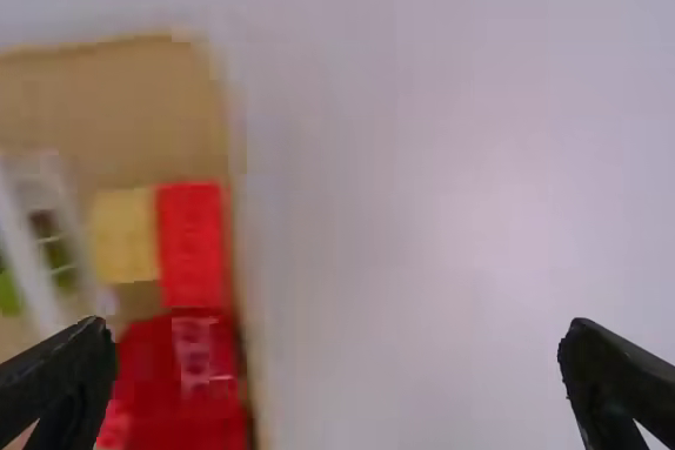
[INFO] sideways offset of the yellow block at [125, 235] from fingertips: Left: 0.104 m.
[INFO] end effector advance needed to reach the red block at [192, 244]: 0.124 m.
